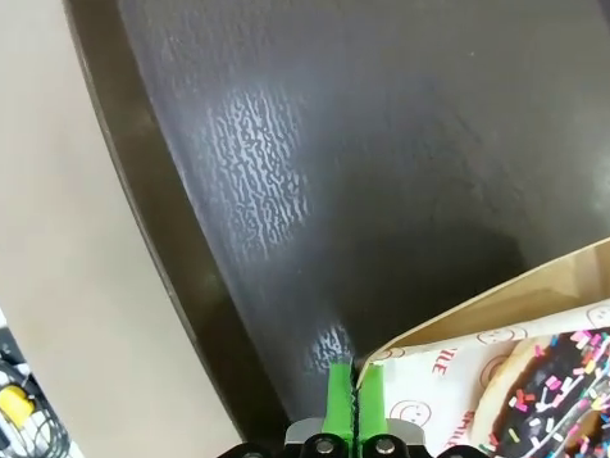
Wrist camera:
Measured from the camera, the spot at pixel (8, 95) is 0.413 m away.
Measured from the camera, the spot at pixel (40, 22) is 0.402 m away.
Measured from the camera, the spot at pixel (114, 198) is 0.427 m away.
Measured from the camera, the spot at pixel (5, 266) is 0.438 m away.
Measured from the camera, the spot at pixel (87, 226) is 0.432 m away.
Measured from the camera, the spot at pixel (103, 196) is 0.428 m away.
